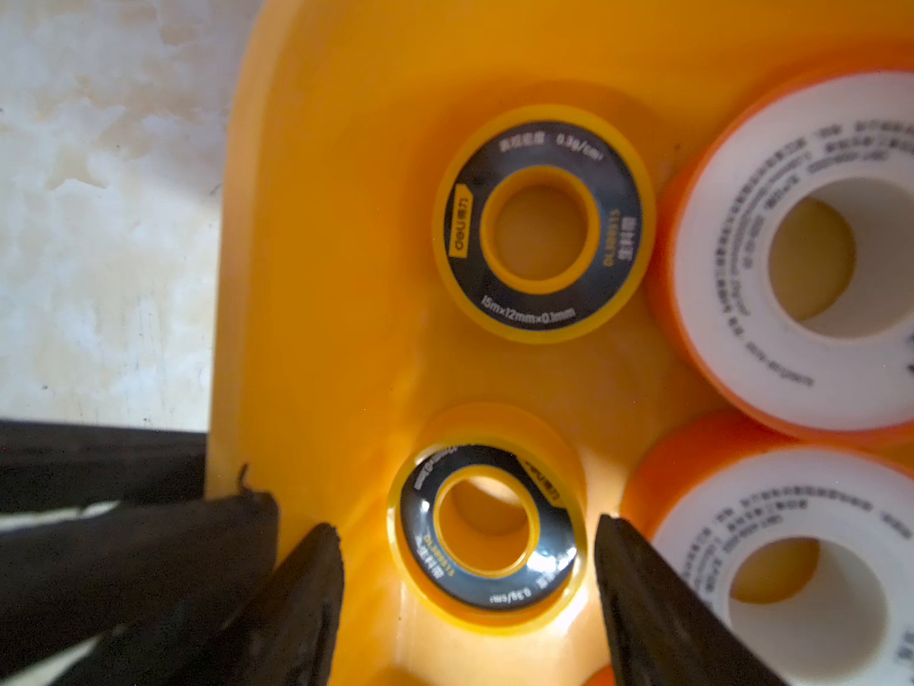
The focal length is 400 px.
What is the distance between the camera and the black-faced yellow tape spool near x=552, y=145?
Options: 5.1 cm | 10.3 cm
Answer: 10.3 cm
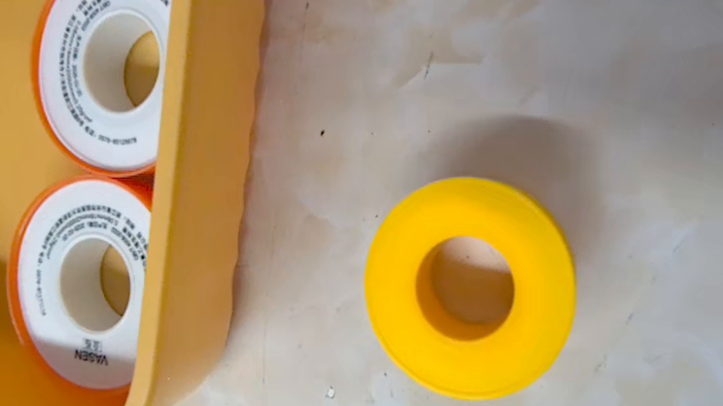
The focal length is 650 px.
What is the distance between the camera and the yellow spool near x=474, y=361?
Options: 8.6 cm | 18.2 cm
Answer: 18.2 cm
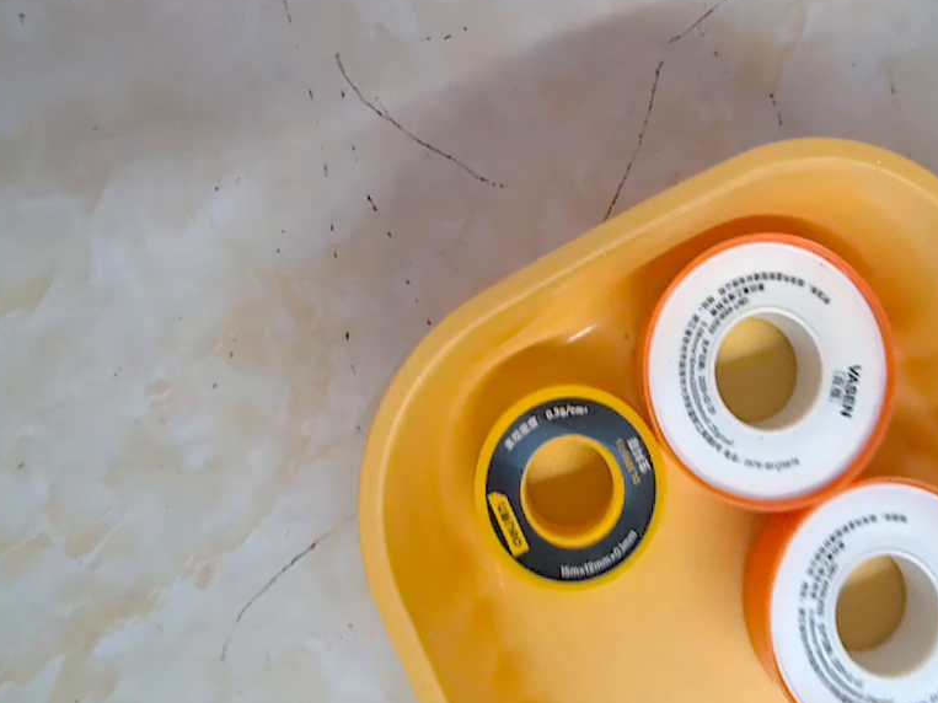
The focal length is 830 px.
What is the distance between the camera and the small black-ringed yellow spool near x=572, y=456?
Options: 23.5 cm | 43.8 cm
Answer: 23.5 cm
